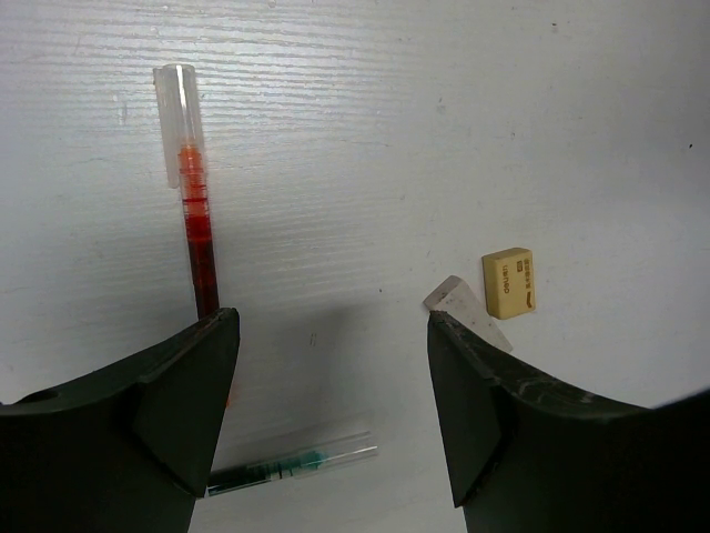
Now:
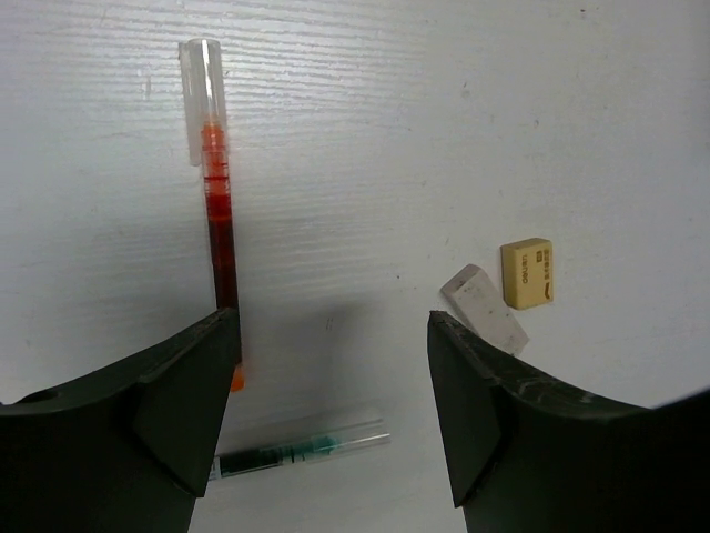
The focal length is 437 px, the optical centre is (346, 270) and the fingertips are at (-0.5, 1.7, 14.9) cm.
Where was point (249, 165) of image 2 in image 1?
[228, 185]
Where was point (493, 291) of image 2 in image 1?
[475, 302]
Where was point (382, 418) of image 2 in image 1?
[369, 430]
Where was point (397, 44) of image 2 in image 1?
[372, 63]
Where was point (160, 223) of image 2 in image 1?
[140, 246]
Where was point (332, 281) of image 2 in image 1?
[315, 297]
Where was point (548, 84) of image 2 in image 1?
[523, 97]
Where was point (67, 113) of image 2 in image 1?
[43, 140]
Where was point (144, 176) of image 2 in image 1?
[123, 199]
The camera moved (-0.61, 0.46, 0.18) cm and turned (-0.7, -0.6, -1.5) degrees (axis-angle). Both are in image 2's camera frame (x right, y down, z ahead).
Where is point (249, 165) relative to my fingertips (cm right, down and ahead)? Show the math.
In image 1: (228, 185)
Lens distortion: small
With the camera's turn undone = (228, 185) rotated by (0.7, 0.6, 1.5) degrees = (235, 177)
Parallax in x = 235 − 249 = -14 px
Pixels from centre = 235 − 346 = -111 px
Depth = (focal length × move right − pixels from centre × move ahead) ÷ parallax = (437 × (-0.61) − (-111) × 0.18) ÷ (-14) = (-266.57 − (-19.98)) ÷ (-14) = -246.59 ÷ (-14) = 17.6 cm
Right of the camera = (x − centre x) × depth ÷ focal length = (249 − 346) × 17.6 ÷ 437 = -3.9 cm
Down from the camera = (y − centre y) × depth ÷ focal length = (165 − 270) × 17.6 ÷ 437 = -4.2 cm
Offset = (right, down, depth) − fingertips = (-3.9, -4.2, 17.6) − (-0.5, 1.7, 14.9) = (-3.4, -5.9, 2.7) cm
If I closed now, would that point be between the fingertips? no
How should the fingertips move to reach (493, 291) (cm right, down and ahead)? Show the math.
In image 1: (475, 302)
Lens distortion: small
With the camera's turn undone = (475, 302) rotated by (0.7, 0.6, 1.5) degrees = (479, 300)
Parallax in x = 479 − 493 = -14 px
Pixels from centre = 479 − 346 = 133 px
Depth = (focal length × move right − pixels from centre × move ahead) ÷ parallax = (437 × (-0.61) − 133 × 0.18) ÷ (-14) = (-266.57 − 23.94) ÷ (-14) = -290.51 ÷ (-14) = 20.8 cm
Right of the camera = (x − centre x) × depth ÷ focal length = (493 − 346) × 20.8 ÷ 437 = 7.0 cm
Down from the camera = (y − centre y) × depth ÷ focal length = (291 − 270) × 20.8 ÷ 437 = 1.0 cm
Offset = (right, down, depth) − fingertips = (7.0, 1.0, 20.8) − (-0.5, 1.7, 14.9) = (7.5, -0.7, 5.9) cm
If I closed now, would that point be between the fingertips? no
